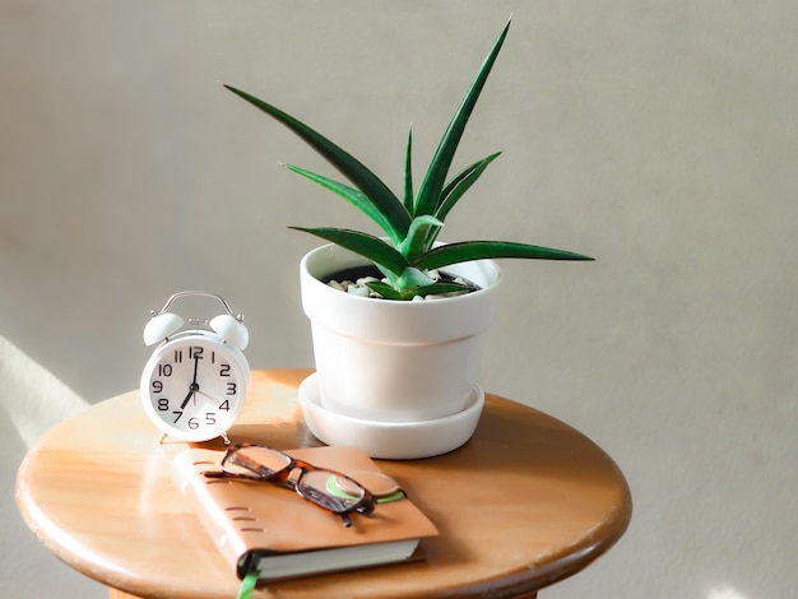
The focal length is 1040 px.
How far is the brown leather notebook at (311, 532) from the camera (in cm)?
93.5
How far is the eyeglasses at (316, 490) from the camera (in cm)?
102.1
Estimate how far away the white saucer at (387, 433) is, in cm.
116.6
